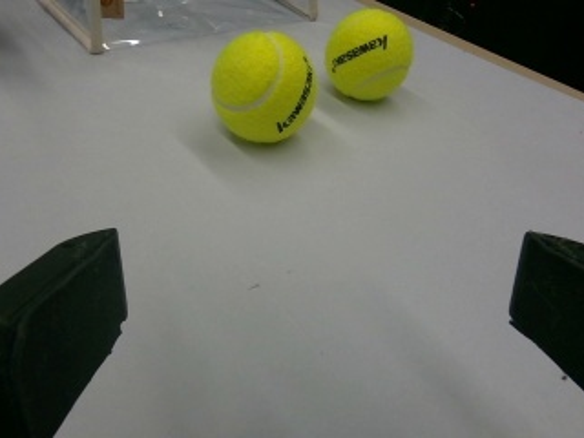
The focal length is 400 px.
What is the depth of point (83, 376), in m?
0.069
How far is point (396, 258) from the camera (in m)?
0.203
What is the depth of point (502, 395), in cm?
15.6
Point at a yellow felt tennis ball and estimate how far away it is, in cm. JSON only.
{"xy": [261, 81], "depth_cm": 21.8}
